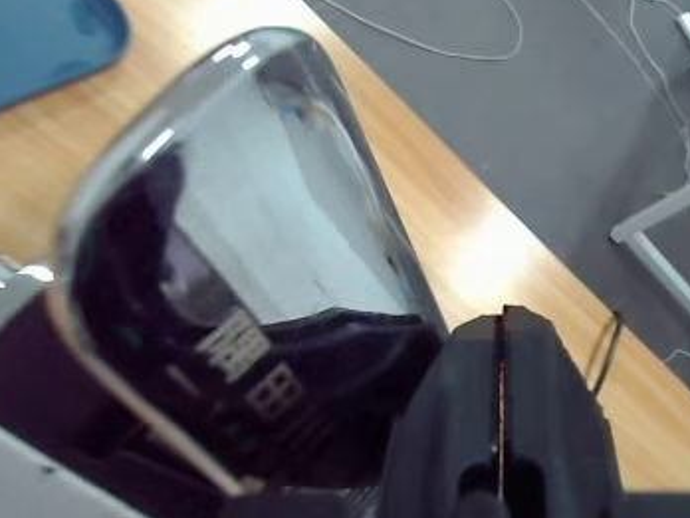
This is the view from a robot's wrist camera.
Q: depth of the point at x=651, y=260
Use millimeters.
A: 1759 millimeters or so.
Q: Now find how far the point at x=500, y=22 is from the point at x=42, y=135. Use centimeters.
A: About 185.7 centimeters.
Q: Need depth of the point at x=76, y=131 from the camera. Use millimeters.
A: Roughly 396 millimeters.
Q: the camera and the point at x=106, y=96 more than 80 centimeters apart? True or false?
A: false
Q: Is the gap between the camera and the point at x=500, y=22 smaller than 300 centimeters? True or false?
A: true
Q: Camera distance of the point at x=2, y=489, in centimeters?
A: Around 12.4 centimeters.
